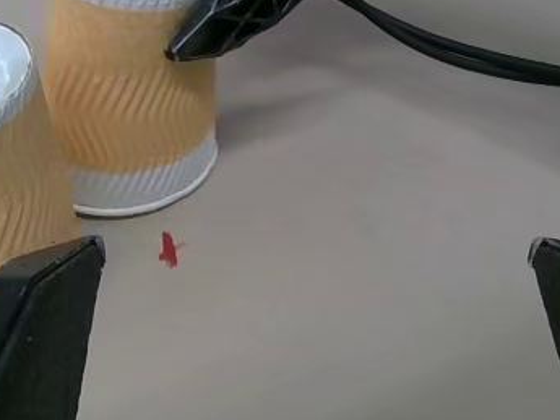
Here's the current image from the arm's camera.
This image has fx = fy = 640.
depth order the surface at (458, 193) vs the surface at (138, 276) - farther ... the surface at (458, 193)
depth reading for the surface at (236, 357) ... 21.3 cm
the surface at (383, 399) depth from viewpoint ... 21.0 cm
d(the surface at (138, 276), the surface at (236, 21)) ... 9.5 cm
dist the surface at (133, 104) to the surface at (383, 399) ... 13.0 cm
